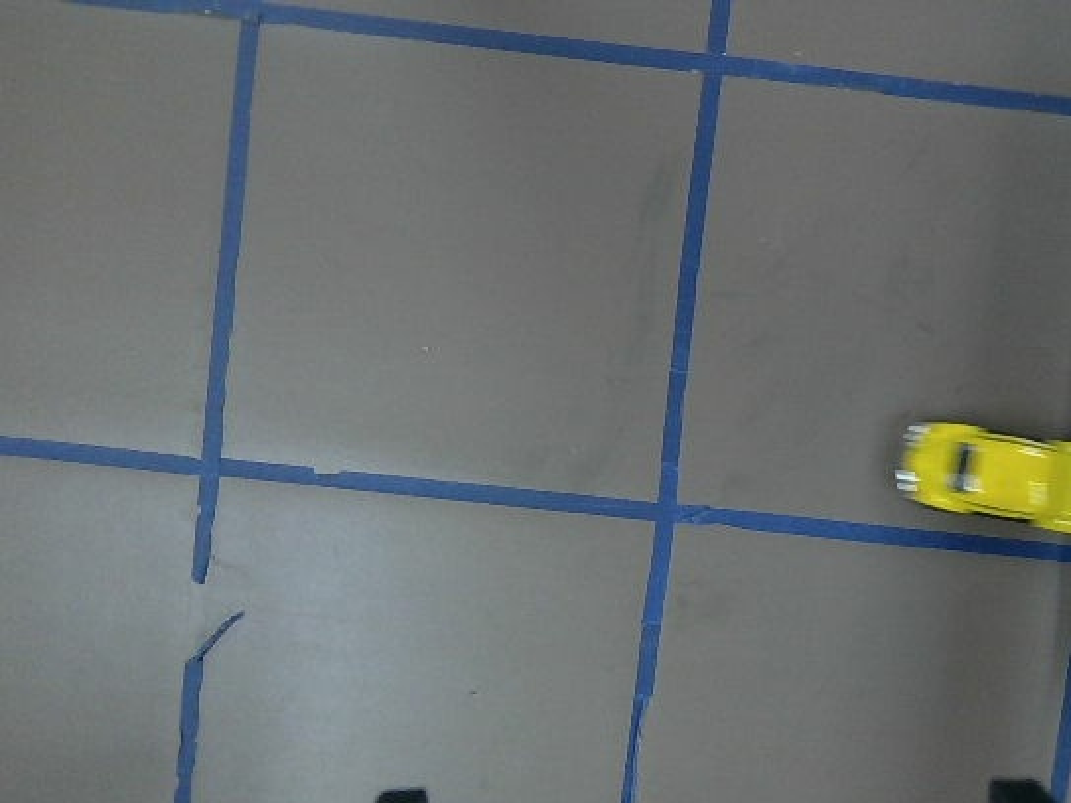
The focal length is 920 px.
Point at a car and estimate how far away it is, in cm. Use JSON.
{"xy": [961, 468], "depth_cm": 48.6}
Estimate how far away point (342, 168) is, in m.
0.49
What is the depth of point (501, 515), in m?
0.50
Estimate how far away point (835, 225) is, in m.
0.49
